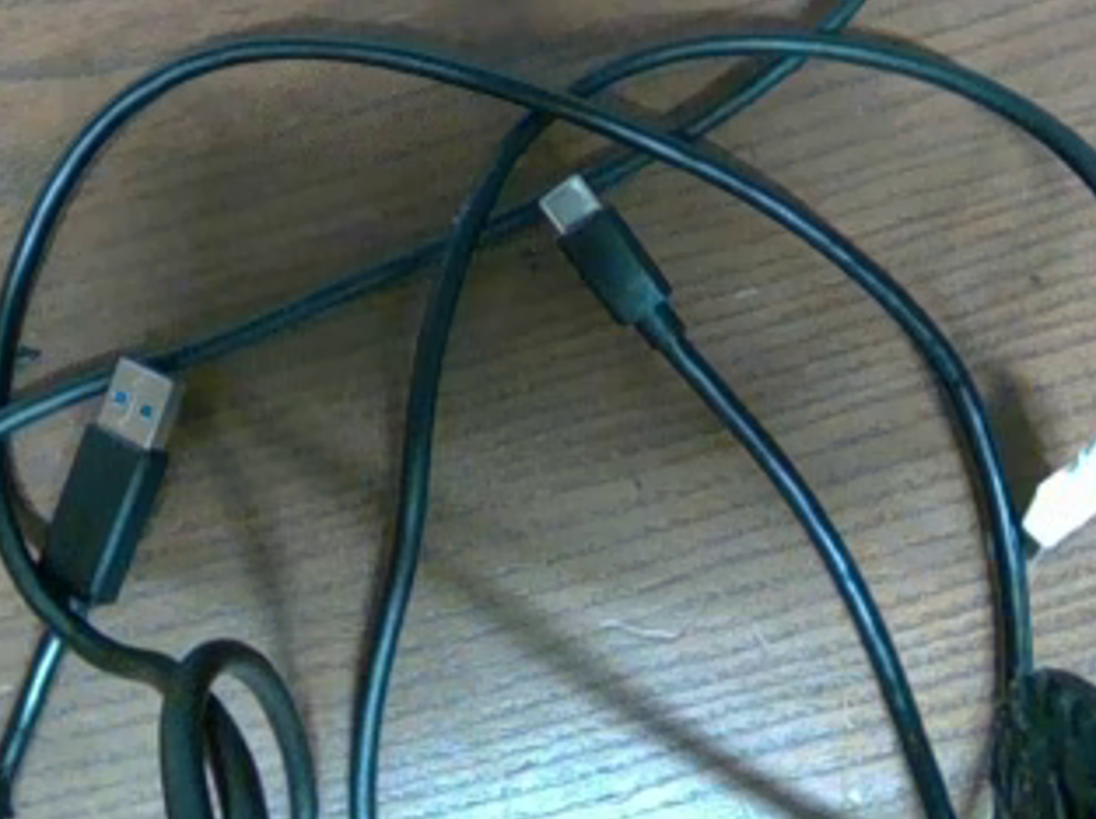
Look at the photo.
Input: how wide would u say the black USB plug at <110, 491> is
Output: 0.6 inches
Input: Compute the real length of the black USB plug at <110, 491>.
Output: 1.5 inches
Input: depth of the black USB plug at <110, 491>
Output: 7.2 inches
